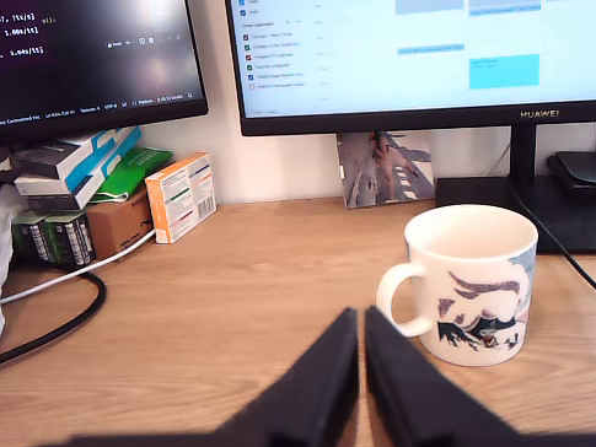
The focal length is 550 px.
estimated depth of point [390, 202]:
62.1 centimeters
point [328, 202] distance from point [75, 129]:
27.7 centimeters
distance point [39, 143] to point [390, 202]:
36.4 centimeters
